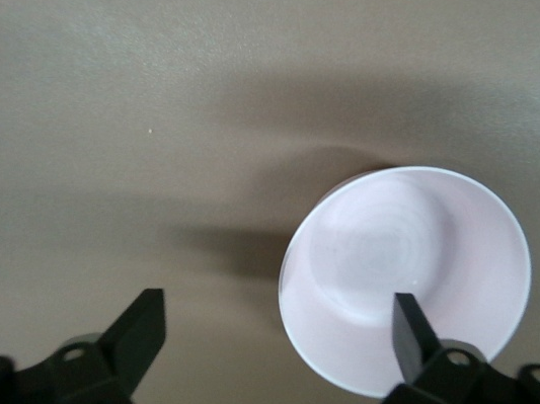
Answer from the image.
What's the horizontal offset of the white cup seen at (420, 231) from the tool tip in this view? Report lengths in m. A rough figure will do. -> right 0.07 m
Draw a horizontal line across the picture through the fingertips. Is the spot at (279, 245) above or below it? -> above
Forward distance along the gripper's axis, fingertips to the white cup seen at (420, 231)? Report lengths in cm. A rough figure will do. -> 5 cm
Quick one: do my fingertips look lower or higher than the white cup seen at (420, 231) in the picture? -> lower
